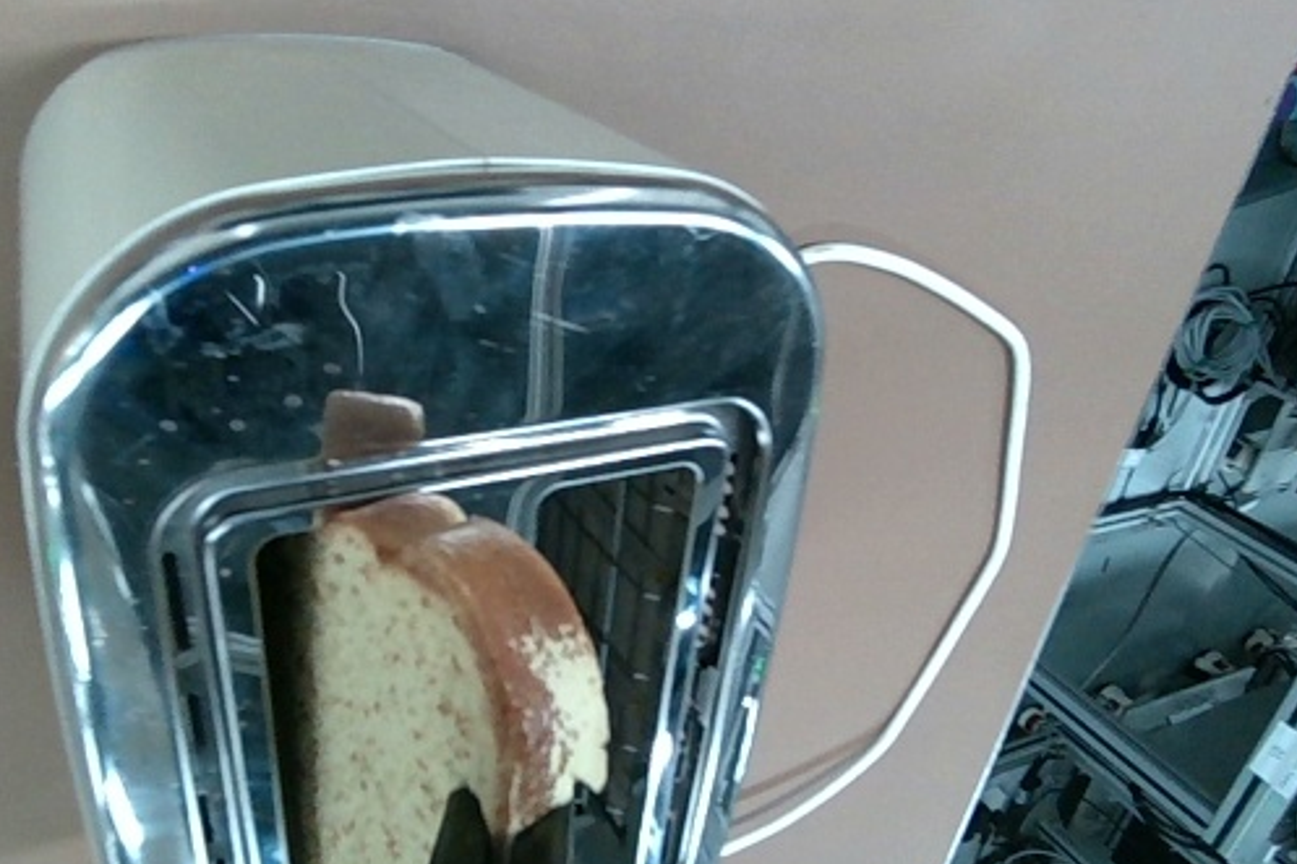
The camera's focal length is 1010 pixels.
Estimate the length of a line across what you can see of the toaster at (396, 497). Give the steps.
True span ≈ 14.8 cm
Endpoints: (26, 494), (798, 502)
Apparent span = √((798 - 26)² + (502 - 494)²) = 772 px
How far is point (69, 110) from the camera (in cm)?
24.3
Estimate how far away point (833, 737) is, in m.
0.616
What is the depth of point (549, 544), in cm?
27.2
